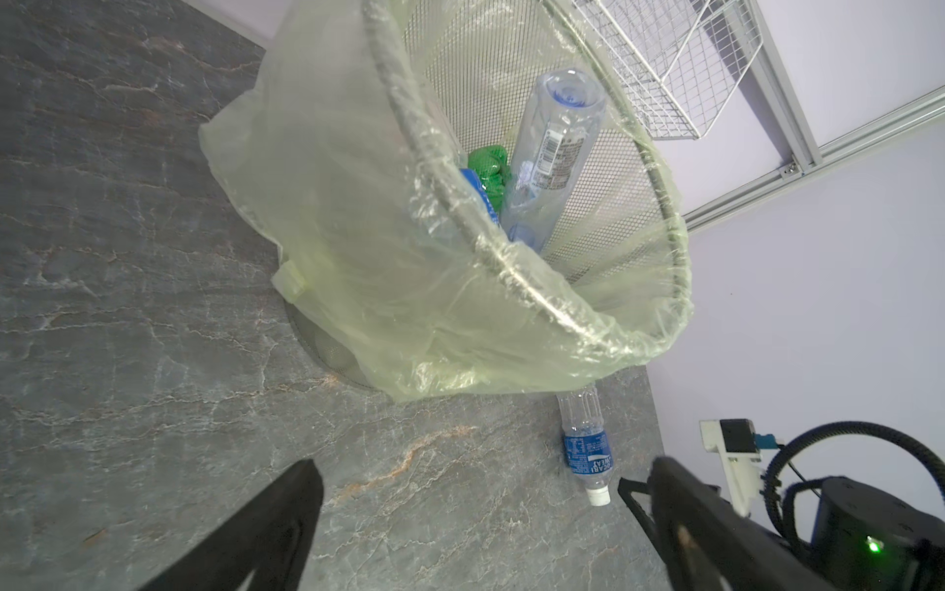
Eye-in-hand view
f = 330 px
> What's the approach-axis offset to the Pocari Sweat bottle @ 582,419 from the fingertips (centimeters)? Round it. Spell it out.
Twenty-nine centimetres
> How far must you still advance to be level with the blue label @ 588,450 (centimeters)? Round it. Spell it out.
Twenty-six centimetres
